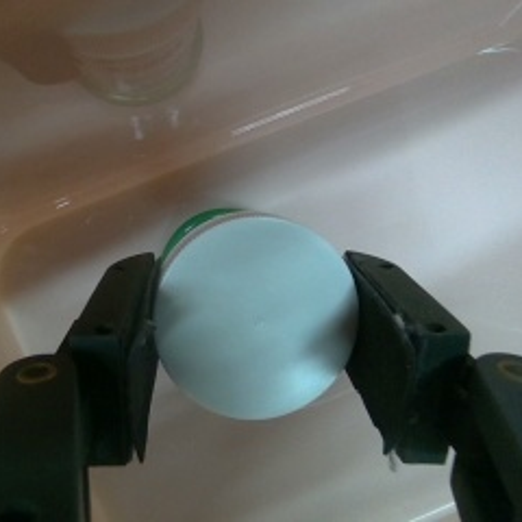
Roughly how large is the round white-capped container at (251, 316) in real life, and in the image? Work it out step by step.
Real size ≈ 4.0 cm
Opposite edges: (242, 419), (268, 216)
Apparent size = √((268 - 242)² + (419 - 216)²) = 205 px
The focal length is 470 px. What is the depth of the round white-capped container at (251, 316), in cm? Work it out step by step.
Distance from the camera = focal length × real size / apparent size = 470 × 4.0 / 205 = 9.2 cm
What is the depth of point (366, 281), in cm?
9.1
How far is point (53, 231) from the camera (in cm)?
14.3
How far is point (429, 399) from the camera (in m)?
0.075
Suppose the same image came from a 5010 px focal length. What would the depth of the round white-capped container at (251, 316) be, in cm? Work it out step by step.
Distance from the camera = focal length × real size / apparent size = 5010 × 4.0 / 205 = 97.8 cm
